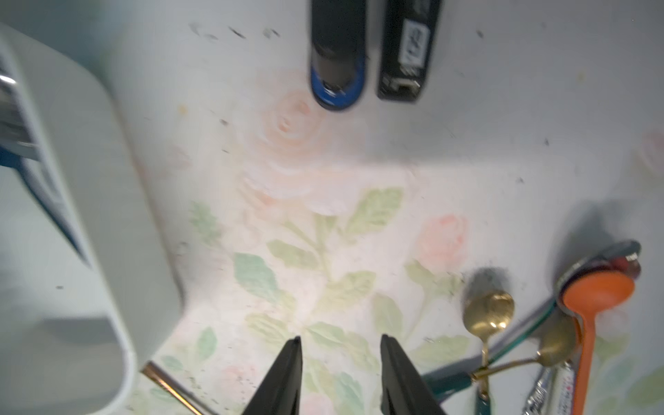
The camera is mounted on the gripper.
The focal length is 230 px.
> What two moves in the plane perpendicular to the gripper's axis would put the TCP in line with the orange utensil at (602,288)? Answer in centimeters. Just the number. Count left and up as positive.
(-20.7, -4.1)
